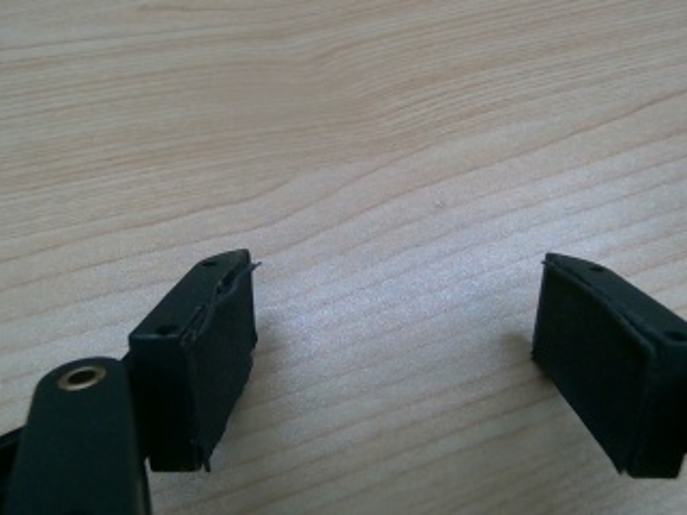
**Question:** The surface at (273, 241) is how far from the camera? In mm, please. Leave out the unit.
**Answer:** 121

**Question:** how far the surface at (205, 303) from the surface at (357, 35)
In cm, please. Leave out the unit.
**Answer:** 12.7

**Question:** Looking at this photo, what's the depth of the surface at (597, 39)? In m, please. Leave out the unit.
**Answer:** 0.160

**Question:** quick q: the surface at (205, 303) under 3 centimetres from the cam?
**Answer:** no

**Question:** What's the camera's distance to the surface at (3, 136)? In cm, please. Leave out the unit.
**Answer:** 14.0

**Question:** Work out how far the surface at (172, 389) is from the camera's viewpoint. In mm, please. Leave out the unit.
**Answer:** 65

